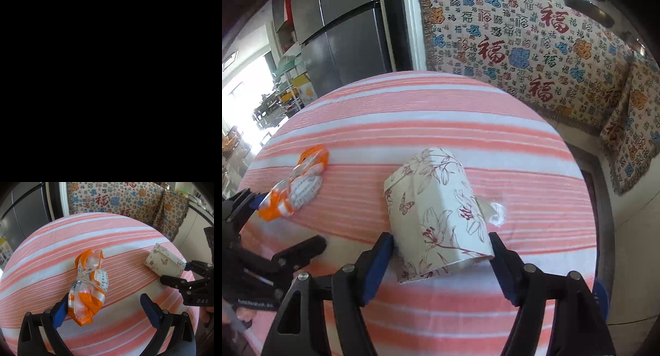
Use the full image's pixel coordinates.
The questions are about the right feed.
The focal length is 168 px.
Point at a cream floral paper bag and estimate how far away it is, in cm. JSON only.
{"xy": [441, 216], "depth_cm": 9.2}
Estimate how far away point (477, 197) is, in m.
0.132
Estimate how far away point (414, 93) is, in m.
0.250
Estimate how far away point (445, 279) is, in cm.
9.9
